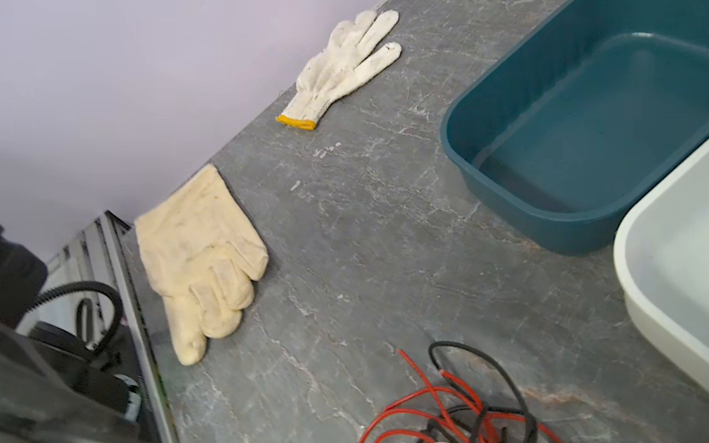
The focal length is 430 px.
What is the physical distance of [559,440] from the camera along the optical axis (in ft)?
0.892

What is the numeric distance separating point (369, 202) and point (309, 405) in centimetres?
19.5

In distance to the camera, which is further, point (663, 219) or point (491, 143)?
point (491, 143)

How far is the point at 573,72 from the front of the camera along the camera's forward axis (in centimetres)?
42.1

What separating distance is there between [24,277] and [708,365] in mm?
310

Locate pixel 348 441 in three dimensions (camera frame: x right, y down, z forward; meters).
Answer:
(-0.005, 0.160, 0.324)

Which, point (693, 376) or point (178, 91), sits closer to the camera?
point (693, 376)

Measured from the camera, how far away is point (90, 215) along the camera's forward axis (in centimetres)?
62.7

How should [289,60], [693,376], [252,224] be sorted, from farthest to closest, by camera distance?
[289,60], [252,224], [693,376]

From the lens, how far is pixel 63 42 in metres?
0.508

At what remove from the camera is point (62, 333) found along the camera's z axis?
1.140 feet

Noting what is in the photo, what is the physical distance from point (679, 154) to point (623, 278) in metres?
0.088

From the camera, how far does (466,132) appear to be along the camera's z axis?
391mm

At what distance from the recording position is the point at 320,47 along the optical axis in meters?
0.682

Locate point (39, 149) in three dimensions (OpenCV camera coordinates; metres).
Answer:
(-0.408, -0.086, 0.550)

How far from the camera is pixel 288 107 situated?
58.2 centimetres

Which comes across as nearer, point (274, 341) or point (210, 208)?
point (274, 341)

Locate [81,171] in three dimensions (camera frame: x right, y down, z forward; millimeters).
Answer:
(-378, -64, 588)

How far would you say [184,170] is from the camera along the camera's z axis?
65.9cm

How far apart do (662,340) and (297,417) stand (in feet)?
0.865

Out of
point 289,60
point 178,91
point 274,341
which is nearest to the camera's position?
point 274,341

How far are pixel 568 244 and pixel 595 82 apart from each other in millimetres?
179

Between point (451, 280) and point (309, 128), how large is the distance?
280 mm
